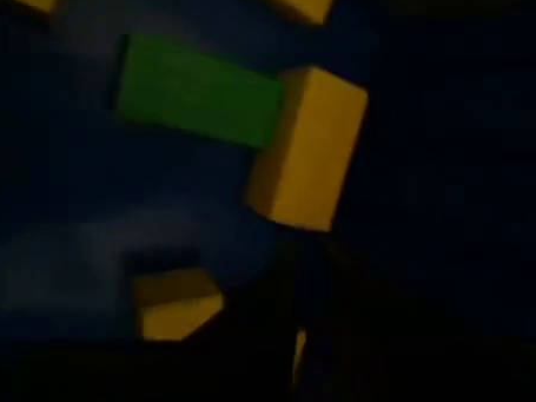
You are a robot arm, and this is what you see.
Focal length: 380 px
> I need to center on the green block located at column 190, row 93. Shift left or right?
Left.
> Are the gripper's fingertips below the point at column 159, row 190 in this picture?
Yes.
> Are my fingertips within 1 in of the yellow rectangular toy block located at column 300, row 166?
No.
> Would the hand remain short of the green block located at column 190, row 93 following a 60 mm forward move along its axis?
No.
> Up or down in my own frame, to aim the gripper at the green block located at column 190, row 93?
Up.
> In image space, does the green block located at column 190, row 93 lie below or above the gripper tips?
Above.
